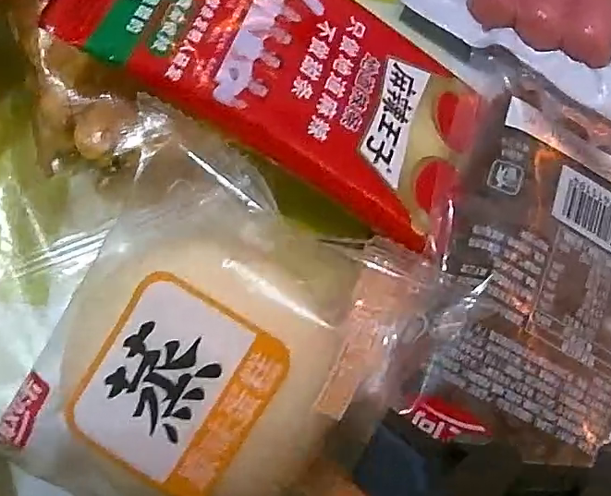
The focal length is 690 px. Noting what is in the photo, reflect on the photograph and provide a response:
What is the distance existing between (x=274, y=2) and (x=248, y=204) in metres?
0.053

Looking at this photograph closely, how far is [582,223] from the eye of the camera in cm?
18.2

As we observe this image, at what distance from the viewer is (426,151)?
18.7cm

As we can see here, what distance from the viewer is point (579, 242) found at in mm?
179

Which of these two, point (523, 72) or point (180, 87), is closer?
point (180, 87)

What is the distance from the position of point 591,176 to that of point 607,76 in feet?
0.156

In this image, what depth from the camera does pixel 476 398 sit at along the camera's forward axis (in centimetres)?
16.2

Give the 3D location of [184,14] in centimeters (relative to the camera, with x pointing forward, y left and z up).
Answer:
(15.7, 2.7, 5.6)

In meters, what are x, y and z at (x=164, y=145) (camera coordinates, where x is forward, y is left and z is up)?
(0.166, 0.034, 0.025)

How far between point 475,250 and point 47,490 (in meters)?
0.123

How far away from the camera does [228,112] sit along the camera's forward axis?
6.21 inches

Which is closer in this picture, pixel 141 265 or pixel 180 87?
pixel 141 265

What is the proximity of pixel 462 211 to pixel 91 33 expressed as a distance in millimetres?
103

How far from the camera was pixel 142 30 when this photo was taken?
0.495 ft

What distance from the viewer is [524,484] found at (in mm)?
93

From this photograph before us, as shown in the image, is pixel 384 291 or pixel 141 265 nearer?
pixel 141 265

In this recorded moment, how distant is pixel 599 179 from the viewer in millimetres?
189

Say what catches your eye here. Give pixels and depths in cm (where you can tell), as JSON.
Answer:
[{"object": "red sachet", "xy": [253, 43], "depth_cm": 16.4}, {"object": "sausage pack", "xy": [544, 6], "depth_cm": 21.3}, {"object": "bun", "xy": [189, 366], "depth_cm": 12.1}, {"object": "clear pack", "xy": [568, 266]}]
